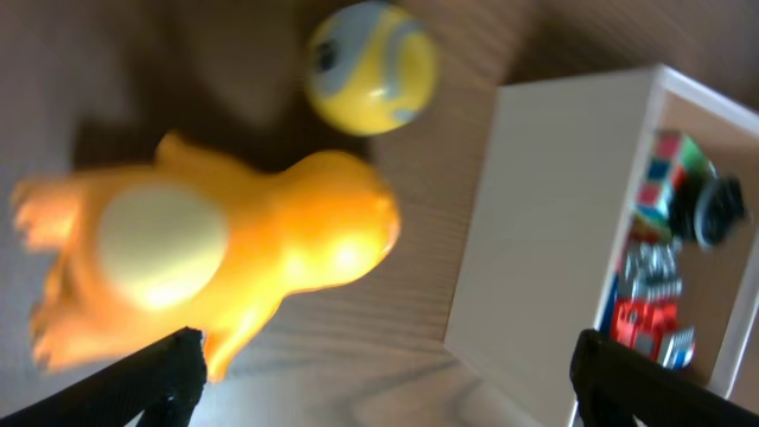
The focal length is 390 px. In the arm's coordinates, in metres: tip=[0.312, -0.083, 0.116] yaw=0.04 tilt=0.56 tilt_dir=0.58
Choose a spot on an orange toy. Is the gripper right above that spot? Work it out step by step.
Orange toy: pixel (238, 254)
Spot straight below the gripper: (296, 268)
Error right in the image ≈ -0.023 m
Error up in the image ≈ 0.010 m
Image right, in the arm's axes = (cos(yaw), sin(yaw)) = (cos(0.04), sin(0.04)) = (0.999, 0.040)
Image up, in the arm's axes = (-sin(yaw), cos(yaw)) = (-0.040, 0.999)
Move = error right × image right + error up × image up = -0.023 × (0.999, 0.040) + 0.010 × (-0.040, 0.999) = (-0.023, 0.009) m
New position = tip + move = (0.312, -0.083) + (-0.023, 0.009) = (0.289, -0.074) m
Length of the move = √((-0.023)² + 0.009²) = 0.025 m
Lined up (within 0.02 m)? 0.025 ≥ 0.02, so no
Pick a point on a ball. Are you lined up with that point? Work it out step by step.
Ball: pixel (370, 67)
Spot straight below the gripper: (296, 268)
Error right in the image ≈ 0.032 m
Error up in the image ≈ 0.081 m
Image right, in the arm's axes = (cos(yaw), sin(yaw)) = (cos(0.04), sin(0.04)) = (0.999, 0.040)
Image up, in the arm's axes = (-sin(yaw), cos(yaw)) = (-0.040, 0.999)
Move = error right × image right + error up × image up = 0.032 × (0.999, 0.040) + 0.081 × (-0.040, 0.999) = (0.029, 0.082) m
New position = tip + move = (0.312, -0.083) + (0.029, 0.082) = (0.341, -0.001) m
Length of the move = √(0.029² + 0.082²) = 0.087 m
Lined up (within 0.02 m)? 0.087 ≥ 0.02, so no
